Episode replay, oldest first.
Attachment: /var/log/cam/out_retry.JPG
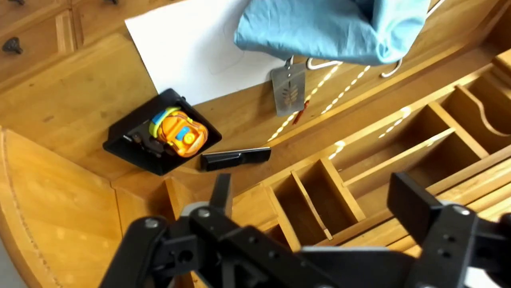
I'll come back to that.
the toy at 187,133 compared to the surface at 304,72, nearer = the toy at 187,133
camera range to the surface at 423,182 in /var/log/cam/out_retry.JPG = 27.9 inches
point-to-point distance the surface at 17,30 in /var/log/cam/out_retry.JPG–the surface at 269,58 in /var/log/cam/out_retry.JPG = 18.3 inches
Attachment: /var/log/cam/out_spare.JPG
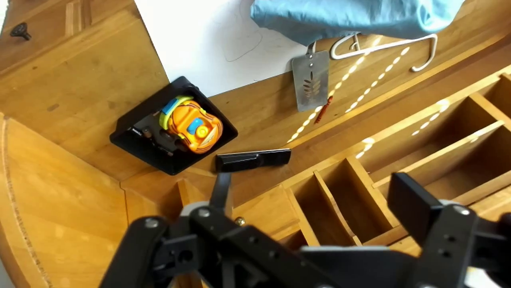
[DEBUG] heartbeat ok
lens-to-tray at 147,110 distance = 18.6 inches
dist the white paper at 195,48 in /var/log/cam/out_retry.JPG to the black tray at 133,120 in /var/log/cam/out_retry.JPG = 6.6 inches
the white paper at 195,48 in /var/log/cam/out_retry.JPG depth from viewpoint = 19.5 inches
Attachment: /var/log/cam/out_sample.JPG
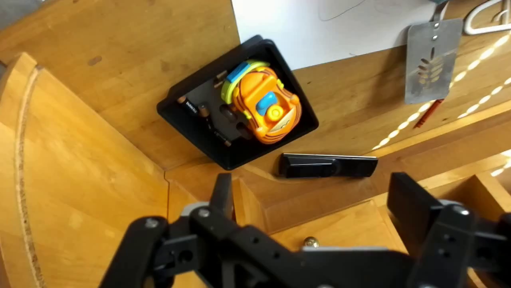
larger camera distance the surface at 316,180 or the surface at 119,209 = the surface at 316,180
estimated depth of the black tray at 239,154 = 19.0 inches
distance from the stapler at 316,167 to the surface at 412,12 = 11.4 inches
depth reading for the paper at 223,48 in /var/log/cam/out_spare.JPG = 19.3 inches
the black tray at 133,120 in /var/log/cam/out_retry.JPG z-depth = 20.6 inches
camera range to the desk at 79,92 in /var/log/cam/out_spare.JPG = 17.9 inches
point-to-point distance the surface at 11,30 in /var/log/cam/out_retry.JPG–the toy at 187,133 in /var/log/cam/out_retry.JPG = 14.6 inches
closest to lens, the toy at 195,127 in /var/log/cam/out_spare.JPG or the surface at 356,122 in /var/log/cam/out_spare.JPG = the toy at 195,127 in /var/log/cam/out_spare.JPG
